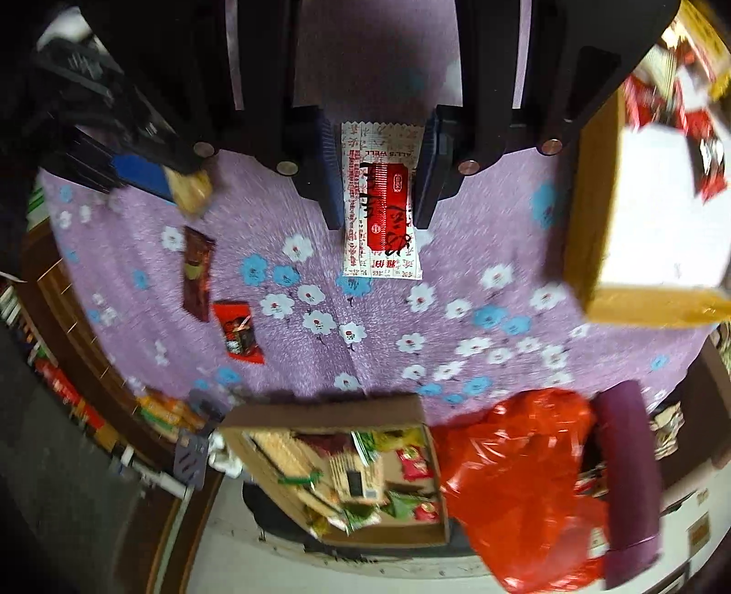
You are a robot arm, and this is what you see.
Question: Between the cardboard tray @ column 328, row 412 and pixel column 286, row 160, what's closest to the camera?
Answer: pixel column 286, row 160

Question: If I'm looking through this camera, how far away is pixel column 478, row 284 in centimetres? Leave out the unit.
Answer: 17.0

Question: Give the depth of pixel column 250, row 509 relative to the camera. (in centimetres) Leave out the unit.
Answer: 104.2

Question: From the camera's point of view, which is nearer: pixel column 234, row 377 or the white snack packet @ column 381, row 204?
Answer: white snack packet @ column 381, row 204

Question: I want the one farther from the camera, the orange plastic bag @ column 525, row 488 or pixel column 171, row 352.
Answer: pixel column 171, row 352

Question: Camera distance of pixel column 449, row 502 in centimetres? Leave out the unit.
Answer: 20.6

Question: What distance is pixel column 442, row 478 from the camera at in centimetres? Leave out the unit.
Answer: 21.9

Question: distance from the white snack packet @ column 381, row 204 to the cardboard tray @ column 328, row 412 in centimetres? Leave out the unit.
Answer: 18.4

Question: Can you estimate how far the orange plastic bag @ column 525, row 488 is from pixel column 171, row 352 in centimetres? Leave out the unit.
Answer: 39.9

